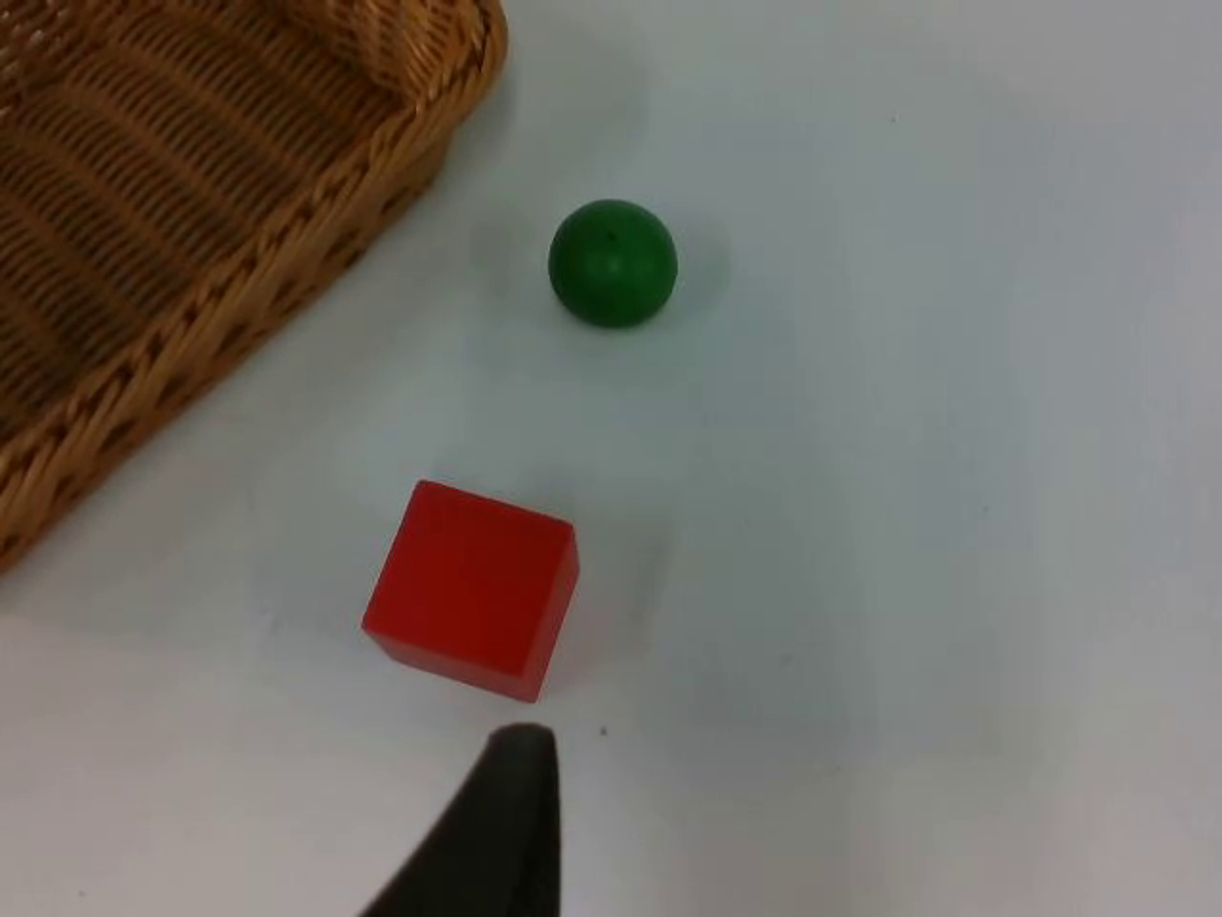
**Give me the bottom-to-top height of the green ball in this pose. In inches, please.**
about 1.6 inches

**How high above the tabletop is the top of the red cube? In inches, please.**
about 1.9 inches

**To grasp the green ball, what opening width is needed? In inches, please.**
about 1.7 inches

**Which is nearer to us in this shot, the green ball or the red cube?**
the red cube

